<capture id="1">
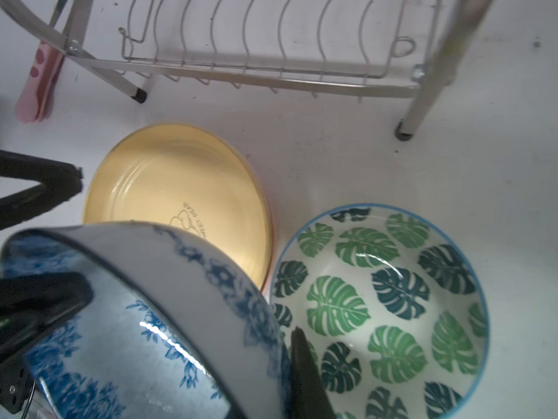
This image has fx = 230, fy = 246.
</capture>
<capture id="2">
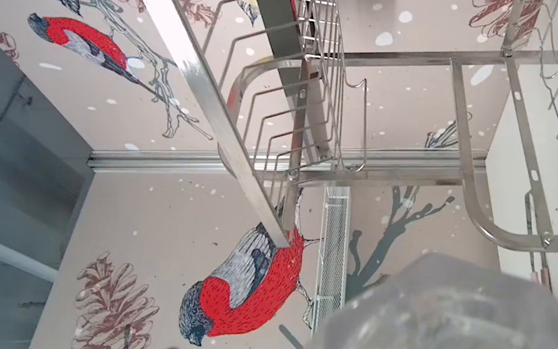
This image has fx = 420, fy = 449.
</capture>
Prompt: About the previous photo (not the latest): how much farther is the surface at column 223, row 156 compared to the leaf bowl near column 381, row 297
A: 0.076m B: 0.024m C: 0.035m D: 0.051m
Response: C

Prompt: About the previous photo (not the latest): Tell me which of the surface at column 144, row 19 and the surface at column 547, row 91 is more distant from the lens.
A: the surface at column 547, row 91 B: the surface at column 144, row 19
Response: B

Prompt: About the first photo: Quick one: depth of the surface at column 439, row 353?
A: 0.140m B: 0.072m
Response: A

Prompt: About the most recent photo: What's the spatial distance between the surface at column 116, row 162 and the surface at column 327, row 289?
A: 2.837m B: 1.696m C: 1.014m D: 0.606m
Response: D

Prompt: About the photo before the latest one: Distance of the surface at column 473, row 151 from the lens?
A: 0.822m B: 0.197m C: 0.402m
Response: B

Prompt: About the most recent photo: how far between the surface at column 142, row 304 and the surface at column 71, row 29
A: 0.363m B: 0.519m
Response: B

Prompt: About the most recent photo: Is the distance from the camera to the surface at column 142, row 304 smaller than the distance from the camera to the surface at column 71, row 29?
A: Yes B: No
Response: B

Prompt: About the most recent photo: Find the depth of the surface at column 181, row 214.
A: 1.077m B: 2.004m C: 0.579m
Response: A

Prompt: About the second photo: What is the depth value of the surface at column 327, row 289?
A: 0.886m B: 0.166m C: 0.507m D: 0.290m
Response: A

